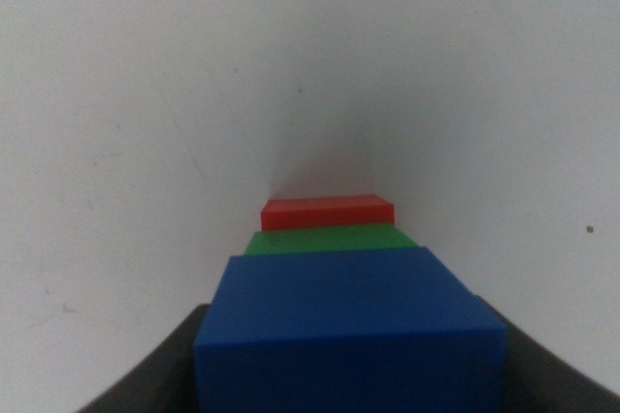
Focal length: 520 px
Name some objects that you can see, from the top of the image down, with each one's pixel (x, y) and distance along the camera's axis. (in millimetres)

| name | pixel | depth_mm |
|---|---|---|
| red block | [277, 215] | 211 |
| green block | [367, 236] | 191 |

